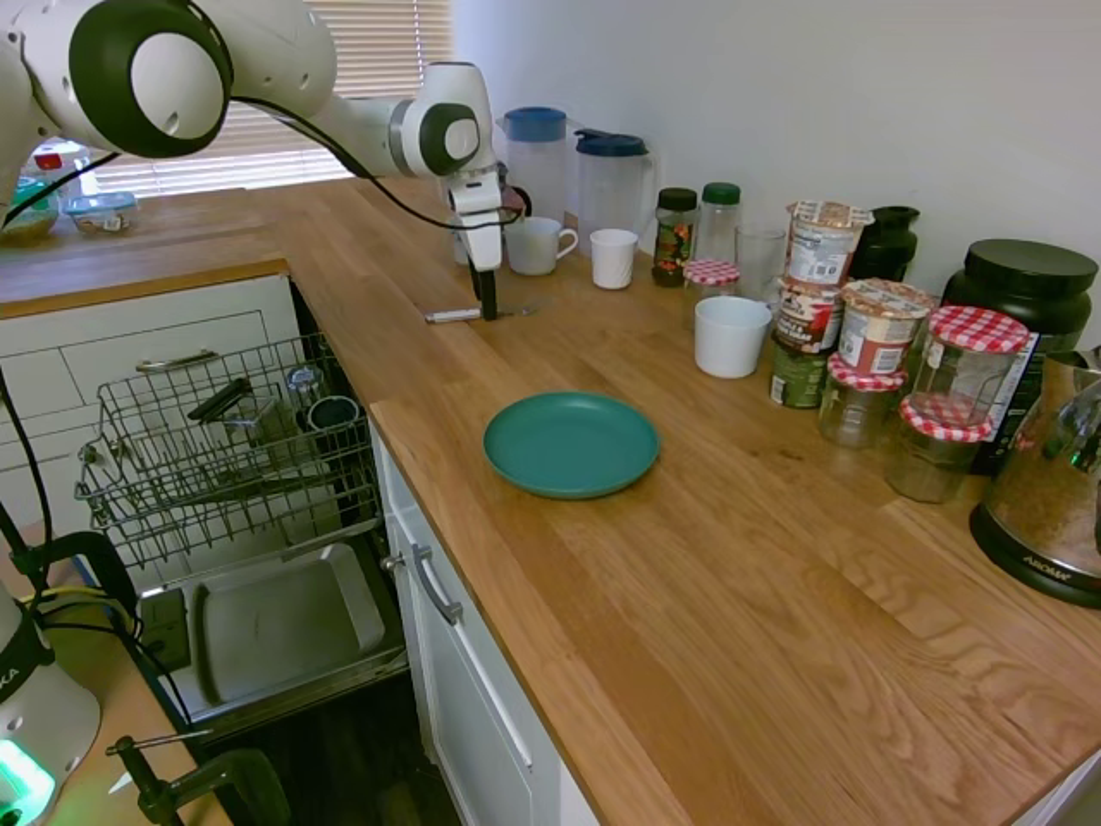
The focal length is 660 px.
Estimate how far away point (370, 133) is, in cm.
82.0
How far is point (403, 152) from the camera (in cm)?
80.9
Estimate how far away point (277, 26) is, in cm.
57.0
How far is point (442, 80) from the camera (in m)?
0.827
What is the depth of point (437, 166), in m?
0.816
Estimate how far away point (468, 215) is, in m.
0.891
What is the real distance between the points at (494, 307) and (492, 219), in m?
0.149
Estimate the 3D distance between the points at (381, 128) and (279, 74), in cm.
22.8
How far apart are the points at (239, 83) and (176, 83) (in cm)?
13.9
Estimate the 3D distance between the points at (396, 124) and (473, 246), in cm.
17.7
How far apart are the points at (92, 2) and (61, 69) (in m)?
0.051
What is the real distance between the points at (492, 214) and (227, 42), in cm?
40.0
